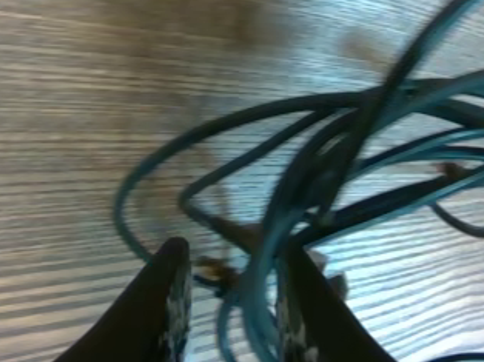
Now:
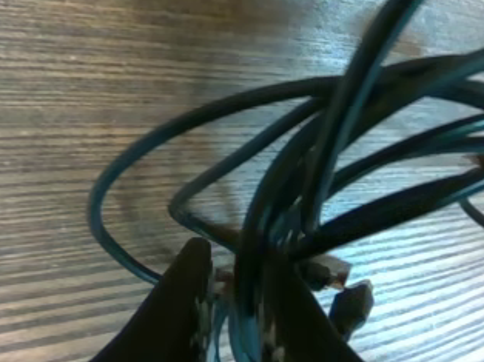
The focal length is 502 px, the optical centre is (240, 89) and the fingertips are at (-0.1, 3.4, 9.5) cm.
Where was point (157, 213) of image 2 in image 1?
[165, 211]
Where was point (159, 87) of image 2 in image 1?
[170, 98]
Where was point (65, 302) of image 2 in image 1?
[79, 290]
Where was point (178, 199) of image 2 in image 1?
[182, 198]
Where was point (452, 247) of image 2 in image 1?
[419, 247]
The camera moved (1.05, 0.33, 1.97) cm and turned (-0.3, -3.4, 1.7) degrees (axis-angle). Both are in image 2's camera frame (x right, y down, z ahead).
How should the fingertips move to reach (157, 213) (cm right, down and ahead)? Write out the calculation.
Same point in image 1: (165, 211)
Lens distortion: small
Corrected for the turn = (165, 211) rotated by (0.3, 3.4, -1.7) degrees = (199, 209)
Parallax in x = 199 − 157 = 42 px
Pixels from centre = 199 − 240 = -41 px
Depth = (focal length × move right − pixels from centre × move ahead) / parallax = (502 × 1.05 − (-41) × 1.97) / 42 = (527.1 − (-80.77)) / 42 = 607.87 / 42 = 14.5 cm
Right of the camera = (x − centre x) × depth / focal length = (157 − 240) × 14.5 / 502 = -2.4 cm
Down from the camera = (y − centre y) × depth / focal length = (213 − 89) × 14.5 / 502 = 3.6 cm
Offset = (right, down, depth) − fingertips = (-2.4, 3.6, 14.5) − (-0.1, 3.4, 9.5) = (-2.3, 0.2, 5.0) cm
Would the fingertips close on that exact spot? no
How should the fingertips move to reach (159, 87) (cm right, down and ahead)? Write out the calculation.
Same point in image 1: (170, 98)
Lens distortion: small
Corrected for the turn = (170, 98) rotated by (0.3, 3.4, -1.7) degrees = (200, 97)
Parallax in x = 200 − 159 = 41 px
Pixels from centre = 200 − 240 = -40 px
Depth = (focal length × move right − pixels from centre × move ahead) / parallax = (502 × 1.05 − (-40) × 1.97) / 41 = (527.1 − (-78.8)) / 41 = 605.9 / 41 = 14.8 cm
Right of the camera = (x − centre x) × depth / focal length = (159 − 240) × 14.8 / 502 = -2.4 cm
Down from the camera = (y − centre y) × depth / focal length = (87 − 89) × 14.8 / 502 = -0.1 cm
Offset = (right, down, depth) − fingertips = (-2.4, -0.1, 14.8) − (-0.1, 3.4, 9.5) = (-2.3, -3.5, 5.3) cm
Would the fingertips close on that exact spot? no
